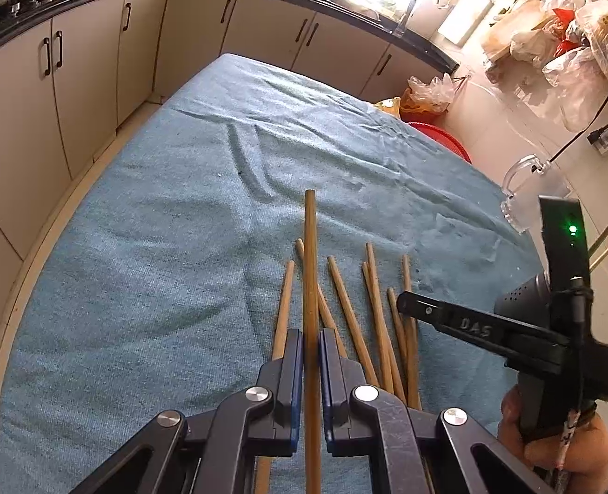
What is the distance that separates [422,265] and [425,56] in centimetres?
129.8

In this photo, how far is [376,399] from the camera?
0.236ft

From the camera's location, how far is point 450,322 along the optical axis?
0.477 ft

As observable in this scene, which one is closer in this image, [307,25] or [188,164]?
[188,164]

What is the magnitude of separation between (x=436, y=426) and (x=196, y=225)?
0.195 meters

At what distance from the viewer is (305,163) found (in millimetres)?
292

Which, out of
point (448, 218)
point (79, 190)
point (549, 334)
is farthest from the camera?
point (79, 190)

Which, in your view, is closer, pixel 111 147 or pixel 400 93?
pixel 111 147

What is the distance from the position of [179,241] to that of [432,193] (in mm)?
328

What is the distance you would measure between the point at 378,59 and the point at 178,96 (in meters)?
1.199

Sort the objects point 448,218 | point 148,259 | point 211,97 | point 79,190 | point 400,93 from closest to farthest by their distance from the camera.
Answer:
point 148,259, point 211,97, point 448,218, point 79,190, point 400,93

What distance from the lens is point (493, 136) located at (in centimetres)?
79.3

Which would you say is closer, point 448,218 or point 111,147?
point 448,218

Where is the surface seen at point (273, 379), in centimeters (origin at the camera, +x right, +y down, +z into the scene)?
(-1.0, 4.3, 8.6)

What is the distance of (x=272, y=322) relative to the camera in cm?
18.5

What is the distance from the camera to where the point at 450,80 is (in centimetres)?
94.4

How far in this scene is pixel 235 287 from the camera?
19.0cm

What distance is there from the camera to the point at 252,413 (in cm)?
6.9

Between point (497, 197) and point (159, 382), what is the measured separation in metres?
0.643

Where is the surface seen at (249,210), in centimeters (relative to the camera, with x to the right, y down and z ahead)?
(-4.4, -3.0, 23.0)

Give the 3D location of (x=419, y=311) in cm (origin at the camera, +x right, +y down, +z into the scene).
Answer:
(8.7, 4.8, 20.1)

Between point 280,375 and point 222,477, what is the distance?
0.044 metres

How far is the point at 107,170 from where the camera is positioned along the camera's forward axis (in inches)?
7.69
